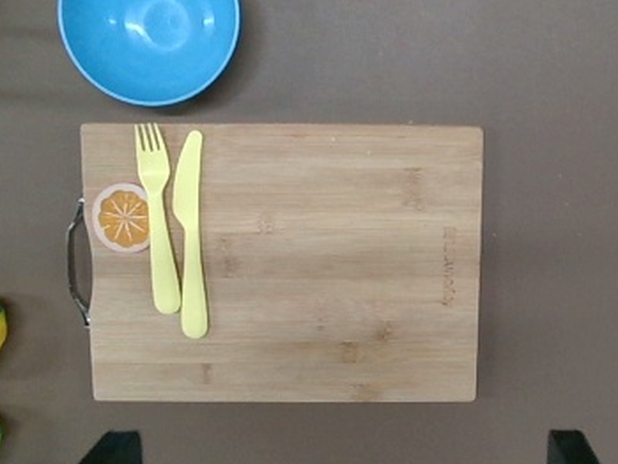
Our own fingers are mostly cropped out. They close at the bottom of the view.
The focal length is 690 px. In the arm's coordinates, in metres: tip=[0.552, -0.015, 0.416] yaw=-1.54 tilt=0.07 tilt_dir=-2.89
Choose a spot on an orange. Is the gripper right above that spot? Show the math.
Orange: at (123, 204)
Going straight down, the gripper lands at: (370, 186)
Gap right in the picture ≈ -0.202 m
Gap up in the picture ≈ -0.010 m
Picture right, in the arm's axes = (cos(yaw), sin(yaw)) = (cos(-1.54), sin(-1.54)) = (0.031, -1.000)
Picture up, in the arm's axes = (-sin(yaw), cos(yaw)) = (1.000, 0.031)
Move = gap right · picture right + gap up · picture up = -0.202 · (0.031, -1.000) + (-0.010) · (1.000, 0.031) = (-0.016, 0.202) m
Target = tip + move = (0.552, -0.015) + (-0.016, 0.202) = (0.536, 0.187) m
Distance to move = √((-0.016)² + 0.202²) = 0.203 m
Lined up (within 0.02 m)? 0.203 ≥ 0.02, so no
